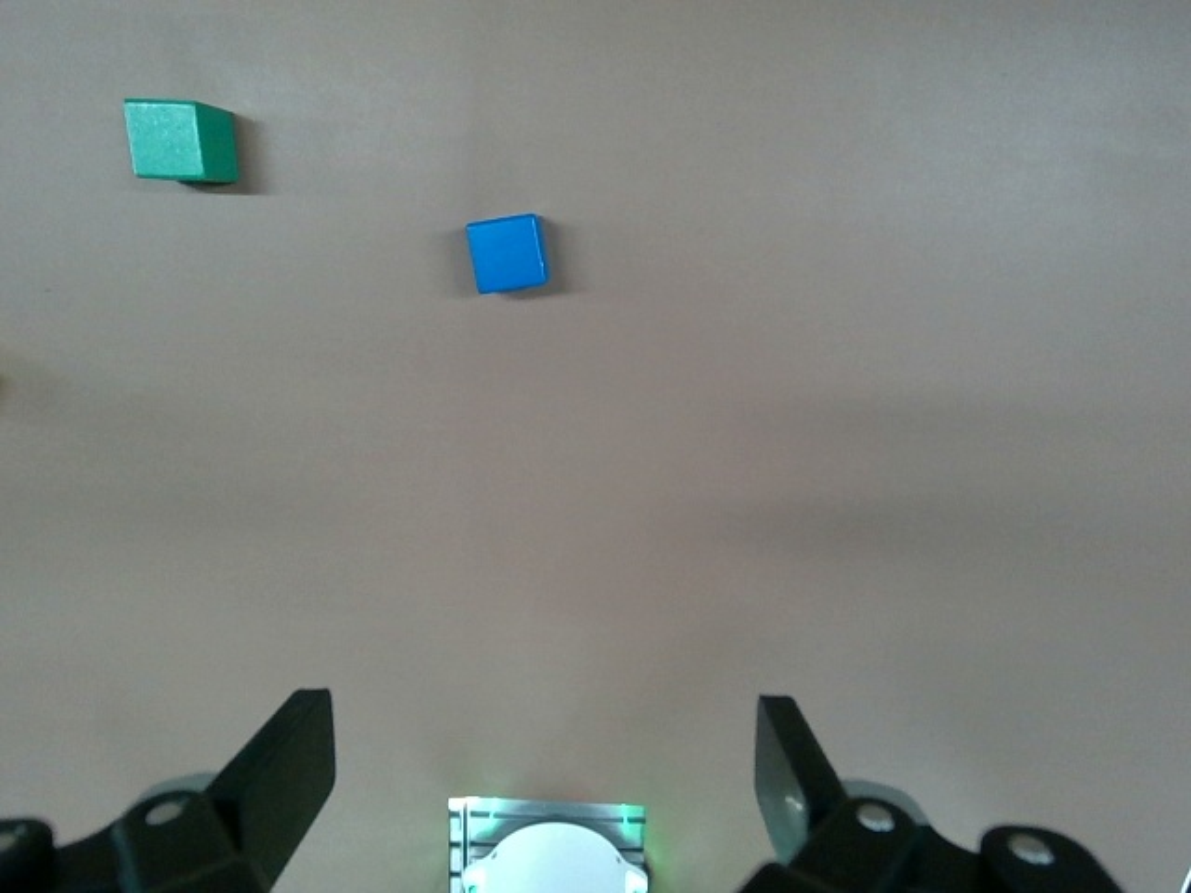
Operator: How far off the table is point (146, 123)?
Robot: around 52 mm
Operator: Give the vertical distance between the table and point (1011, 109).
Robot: around 0 mm
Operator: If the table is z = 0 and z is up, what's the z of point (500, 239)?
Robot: around 47 mm
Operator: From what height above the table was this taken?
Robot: around 576 mm
